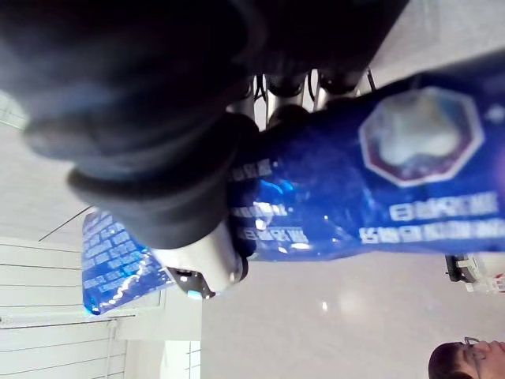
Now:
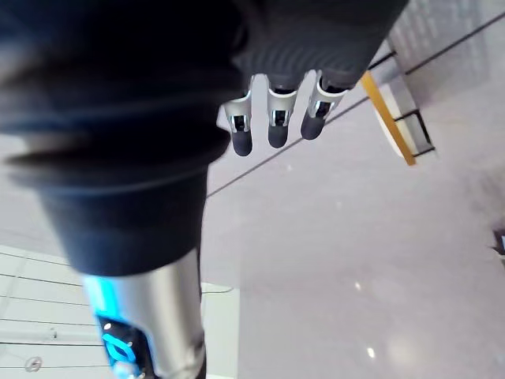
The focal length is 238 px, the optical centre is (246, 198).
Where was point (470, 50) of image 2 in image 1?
[423, 7]
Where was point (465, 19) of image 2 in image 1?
out of view
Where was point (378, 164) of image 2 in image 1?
hidden
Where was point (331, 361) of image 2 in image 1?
[289, 316]
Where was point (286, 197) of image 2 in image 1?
hidden
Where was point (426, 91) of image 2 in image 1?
[379, 52]
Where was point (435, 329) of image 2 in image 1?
[379, 282]
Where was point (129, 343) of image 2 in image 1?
moved
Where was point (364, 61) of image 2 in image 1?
on the gripper
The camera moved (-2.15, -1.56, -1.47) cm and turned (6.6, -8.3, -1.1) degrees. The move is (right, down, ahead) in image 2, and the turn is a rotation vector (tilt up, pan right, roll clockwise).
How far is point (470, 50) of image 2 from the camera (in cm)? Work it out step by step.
Same point in image 1: (423, 7)
Lens distortion: too large to triangulate
Depth ≈ 36.1 cm
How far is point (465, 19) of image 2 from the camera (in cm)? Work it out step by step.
Same point in image 1: out of view, so can't triangulate
Depth ≈ 32.4 cm
